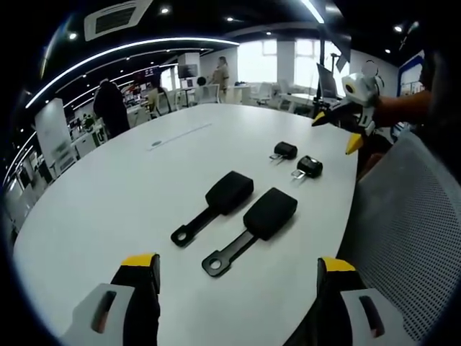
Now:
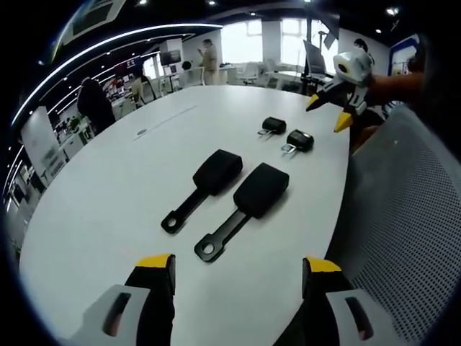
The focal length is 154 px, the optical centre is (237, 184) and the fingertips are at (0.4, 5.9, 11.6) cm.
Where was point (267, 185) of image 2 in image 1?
[276, 209]
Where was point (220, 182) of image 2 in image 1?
[231, 202]
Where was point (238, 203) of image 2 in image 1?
[247, 224]
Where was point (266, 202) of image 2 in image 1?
[274, 225]
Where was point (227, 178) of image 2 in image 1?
[239, 199]
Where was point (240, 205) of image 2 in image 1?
[250, 226]
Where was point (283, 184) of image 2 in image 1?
[291, 209]
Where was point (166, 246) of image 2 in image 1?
[174, 258]
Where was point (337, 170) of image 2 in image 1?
[343, 196]
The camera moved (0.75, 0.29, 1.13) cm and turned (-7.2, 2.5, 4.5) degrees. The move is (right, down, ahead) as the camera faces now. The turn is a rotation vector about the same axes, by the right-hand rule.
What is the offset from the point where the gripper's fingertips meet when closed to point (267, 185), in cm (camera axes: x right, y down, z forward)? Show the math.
Same point in image 1: (276, 209)
Lens distortion: small
Without the rotation = (276, 209) rotated by (7.2, -2.5, -4.5) degrees = (270, 187)
Disparity in x = 270 - 267 = 3 px, too small to triangulate
Estimated depth ≈ 20.1 cm
Right of the camera = (x - centre x) × depth / focal length = (267 - 237) × 20.1 / 154 = 3.9 cm
Down from the camera = (y - centre y) × depth / focal length = (185 - 184) × 20.1 / 154 = 0.1 cm
Offset = (right, down, depth) - fingertips = (3.9, 0.1, 20.1) - (0.4, 5.9, 11.6) = (3.5, -5.8, 8.5) cm
Is that point where the fingertips would close? no
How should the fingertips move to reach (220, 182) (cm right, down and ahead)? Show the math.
Same point in image 1: (231, 202)
Lens distortion: small
Without the rotation = (231, 202) rotated by (7.2, -2.5, -4.5) degrees = (225, 183)
Disparity in x = 225 - 220 = 5 px, too small to triangulate
Estimated depth ≈ 22.8 cm
Right of the camera = (x - centre x) × depth / focal length = (220 - 237) × 22.8 / 154 = -2.5 cm
Down from the camera = (y - centre y) × depth / focal length = (182 - 184) × 22.8 / 154 = -0.3 cm
Offset = (right, down, depth) - fingertips = (-2.5, -0.3, 22.8) - (0.4, 5.9, 11.6) = (-2.9, -6.2, 11.2) cm
Is that point where the fingertips would close? no
